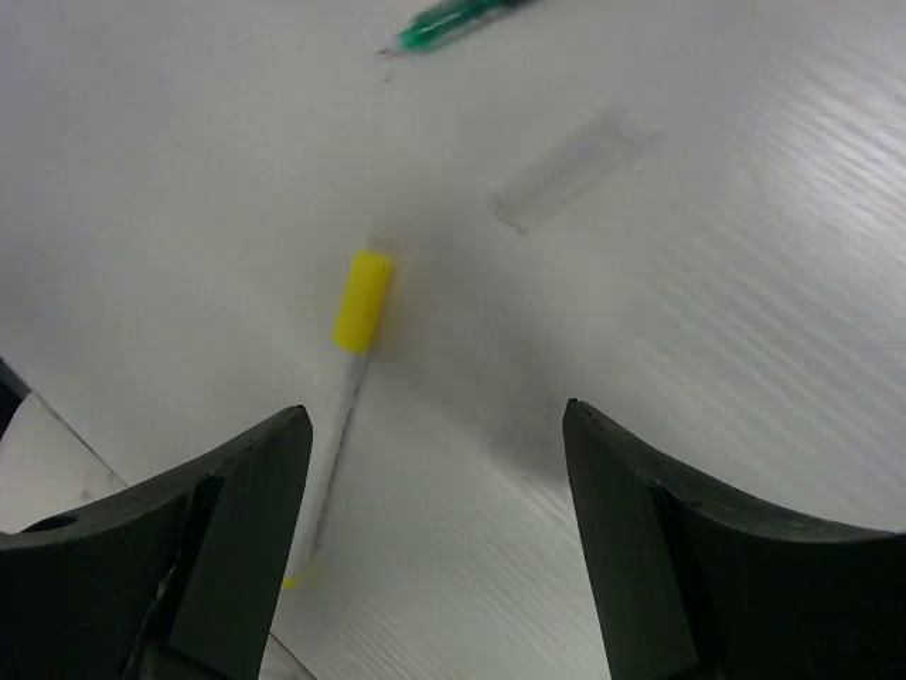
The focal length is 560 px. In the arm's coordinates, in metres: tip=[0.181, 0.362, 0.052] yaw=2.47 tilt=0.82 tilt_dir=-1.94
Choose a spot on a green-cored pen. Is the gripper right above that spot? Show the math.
Green-cored pen: at (442, 21)
Going straight down, the gripper lands at: (466, 397)
Gap right in the picture ≈ -0.003 m
Gap up in the picture ≈ 0.109 m
Picture right, in the arm's axes = (cos(yaw), sin(yaw)) = (cos(2.47), sin(2.47)) = (-0.783, 0.622)
Picture up, in the arm's axes = (-sin(yaw), cos(yaw)) = (-0.622, -0.783)
Move = gap right × picture right + gap up × picture up = -0.003 × (-0.783, 0.622) + 0.109 × (-0.622, -0.783) = (-0.065, -0.087) m
New position = tip + move = (0.181, 0.362) + (-0.065, -0.087) = (0.116, 0.275) m
Distance to move = √((-0.065)² + (-0.087)²) = 0.109 m
Lined up (within 0.02 m)? 0.109 ≥ 0.02, so no
